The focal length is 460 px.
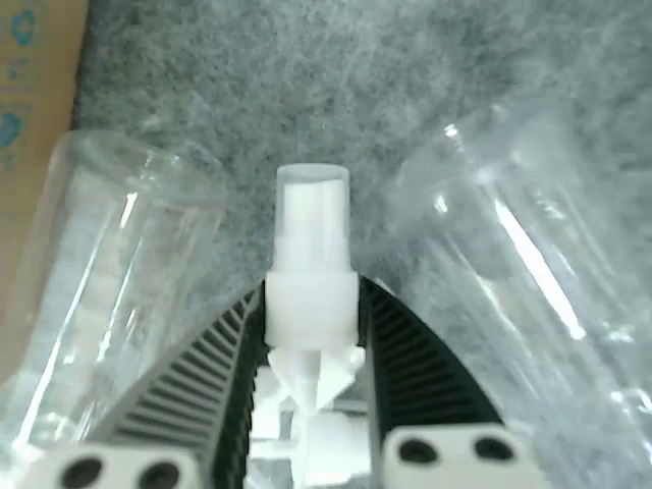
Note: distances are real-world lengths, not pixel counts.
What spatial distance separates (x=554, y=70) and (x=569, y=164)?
2.7 centimetres

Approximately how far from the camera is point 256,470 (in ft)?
0.55

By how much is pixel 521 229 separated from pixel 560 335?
0.04m

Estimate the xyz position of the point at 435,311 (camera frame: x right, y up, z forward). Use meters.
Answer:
(0.036, -0.021, 0.149)

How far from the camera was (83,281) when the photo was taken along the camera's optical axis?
15.7 centimetres

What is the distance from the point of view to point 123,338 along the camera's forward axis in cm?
16.3

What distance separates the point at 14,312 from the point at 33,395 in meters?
0.05

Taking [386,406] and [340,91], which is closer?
[386,406]

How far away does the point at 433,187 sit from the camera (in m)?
0.14

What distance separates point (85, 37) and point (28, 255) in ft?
0.21

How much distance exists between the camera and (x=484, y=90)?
0.425 feet

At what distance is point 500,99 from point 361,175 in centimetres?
4.4

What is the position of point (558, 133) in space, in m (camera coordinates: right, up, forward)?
(0.067, 0.032, 0.131)

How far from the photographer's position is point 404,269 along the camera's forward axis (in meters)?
0.15

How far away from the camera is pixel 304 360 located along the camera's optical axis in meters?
0.12

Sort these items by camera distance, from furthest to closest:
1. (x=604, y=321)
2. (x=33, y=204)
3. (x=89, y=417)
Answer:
(x=89, y=417), (x=604, y=321), (x=33, y=204)

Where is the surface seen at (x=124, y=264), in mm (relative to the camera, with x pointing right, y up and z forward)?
(-67, -6, 154)

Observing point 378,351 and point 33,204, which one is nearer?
point 378,351

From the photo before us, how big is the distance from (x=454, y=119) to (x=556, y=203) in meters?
0.04

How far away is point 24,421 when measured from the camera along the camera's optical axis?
0.18 meters

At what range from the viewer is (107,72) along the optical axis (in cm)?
13.6

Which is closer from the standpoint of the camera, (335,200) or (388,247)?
(335,200)

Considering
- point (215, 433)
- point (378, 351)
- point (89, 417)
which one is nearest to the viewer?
point (215, 433)
